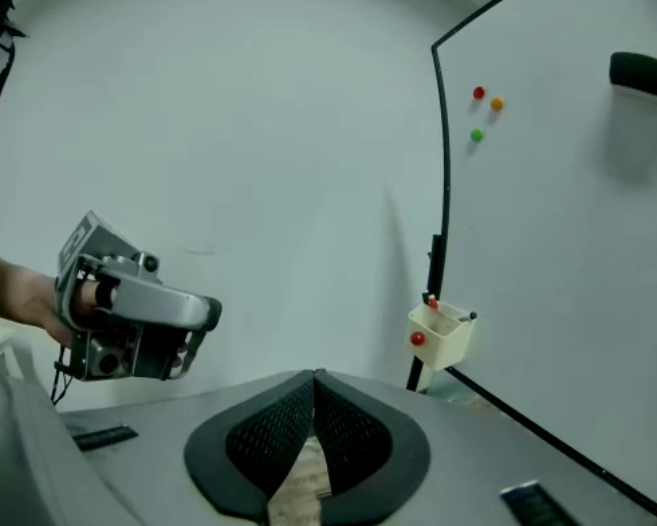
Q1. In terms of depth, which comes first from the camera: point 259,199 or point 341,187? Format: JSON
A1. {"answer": "point 259,199"}

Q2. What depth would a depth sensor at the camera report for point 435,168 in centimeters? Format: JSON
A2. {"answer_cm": 94.2}

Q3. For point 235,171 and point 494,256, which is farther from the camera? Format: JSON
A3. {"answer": "point 235,171"}

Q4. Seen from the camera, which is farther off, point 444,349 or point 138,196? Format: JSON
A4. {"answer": "point 138,196"}

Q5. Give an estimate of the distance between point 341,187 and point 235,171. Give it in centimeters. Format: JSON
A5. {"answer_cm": 39.9}

